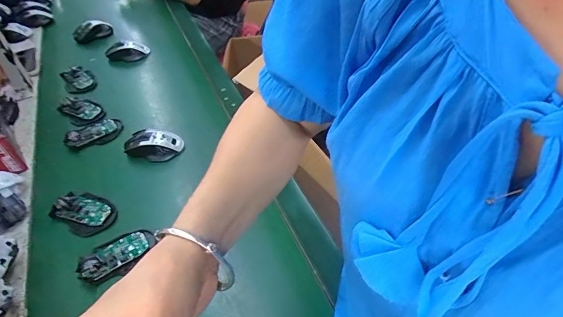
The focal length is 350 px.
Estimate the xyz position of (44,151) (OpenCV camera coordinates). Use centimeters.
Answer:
(-47.3, -1.5, 70.1)

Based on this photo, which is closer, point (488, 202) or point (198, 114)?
point (488, 202)

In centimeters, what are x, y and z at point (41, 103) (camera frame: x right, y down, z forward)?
(-55.4, -12.6, 81.1)

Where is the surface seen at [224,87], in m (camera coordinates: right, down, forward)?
(-0.142, -0.177, 0.875)

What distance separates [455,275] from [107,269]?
0.509 meters

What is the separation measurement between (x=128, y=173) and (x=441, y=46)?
0.644 meters

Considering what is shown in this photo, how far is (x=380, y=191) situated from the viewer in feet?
0.687

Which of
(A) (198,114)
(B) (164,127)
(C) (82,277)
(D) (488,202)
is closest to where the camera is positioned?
(D) (488,202)

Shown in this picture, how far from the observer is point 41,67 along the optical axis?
3.137 feet

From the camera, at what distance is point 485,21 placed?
14.8 centimetres

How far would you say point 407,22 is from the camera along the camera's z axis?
0.581 ft

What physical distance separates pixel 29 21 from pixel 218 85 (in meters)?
0.735

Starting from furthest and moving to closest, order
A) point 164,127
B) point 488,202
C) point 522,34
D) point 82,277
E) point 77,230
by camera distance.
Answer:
point 164,127 > point 77,230 > point 82,277 > point 488,202 > point 522,34

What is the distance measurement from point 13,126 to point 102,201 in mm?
337

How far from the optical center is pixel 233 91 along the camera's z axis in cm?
86.3

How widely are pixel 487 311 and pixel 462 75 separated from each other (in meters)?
0.116

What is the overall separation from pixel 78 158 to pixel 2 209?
15.9 centimetres

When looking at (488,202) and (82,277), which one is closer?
(488,202)

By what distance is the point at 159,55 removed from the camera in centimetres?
105.1

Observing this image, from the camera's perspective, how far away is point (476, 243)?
0.165 m

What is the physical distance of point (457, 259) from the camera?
6.98 inches

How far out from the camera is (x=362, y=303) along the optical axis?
1.574ft

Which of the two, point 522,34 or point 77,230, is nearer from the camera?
point 522,34
